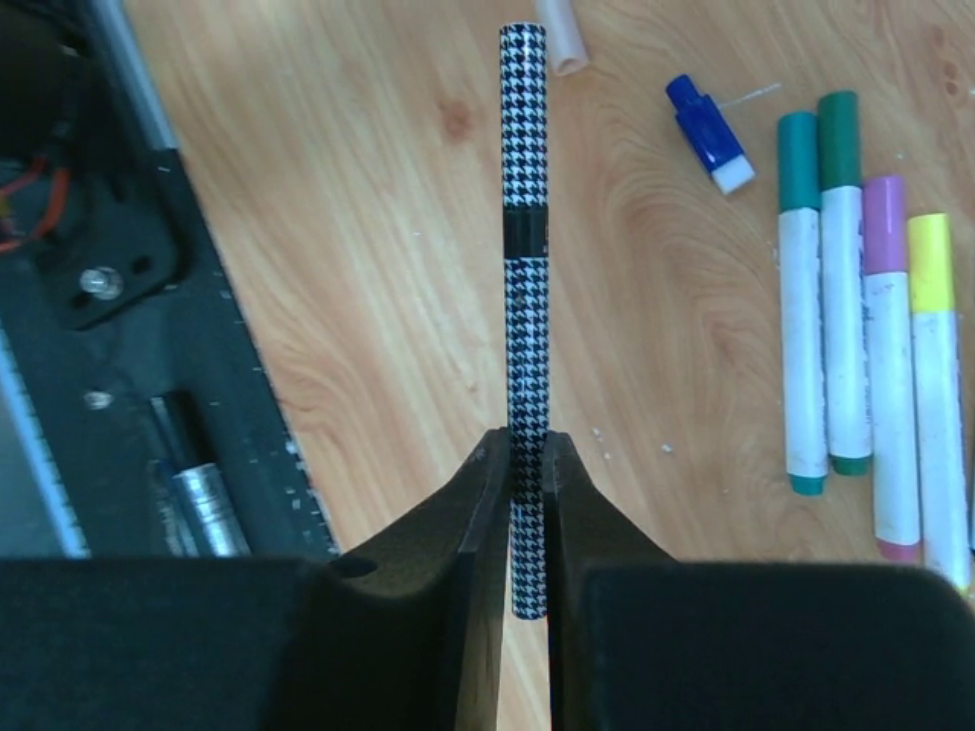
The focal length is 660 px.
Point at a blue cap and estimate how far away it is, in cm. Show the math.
Position in the image: (698, 118)
Edges: (675, 78), (726, 163)
Size in pixels = sqrt((726 - 675)**2 + (163 - 78)**2) = 99 px
Real size ~ 3.3 cm
Depth = focal length * real size / size in pixels = 660 * 3.3 / 99 = 22.0 cm
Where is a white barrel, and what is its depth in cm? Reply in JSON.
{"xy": [896, 494], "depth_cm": 20.6}
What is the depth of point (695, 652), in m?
0.031
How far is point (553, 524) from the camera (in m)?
0.093
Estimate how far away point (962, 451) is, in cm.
20.2
